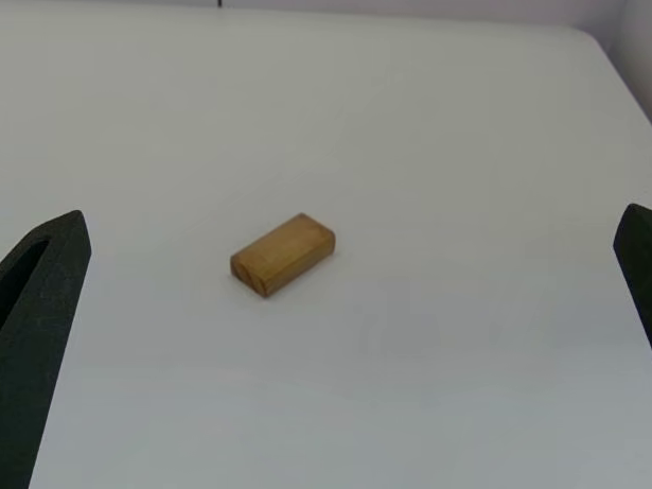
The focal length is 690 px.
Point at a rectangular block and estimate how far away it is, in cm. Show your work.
Location: (268, 263)
Edges: (242, 281), (324, 226)
Size in the image = √((324 − 242)² + (281 − 226)²) = 99 px
Physical size ≈ 5.9 cm
Depth = focal length × physical size ÷ size in the image = 690 × 5.9 ÷ 99 = 41.1 cm
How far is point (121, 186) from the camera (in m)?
0.454
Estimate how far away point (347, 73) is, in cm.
58.5
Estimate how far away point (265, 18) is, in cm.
66.8
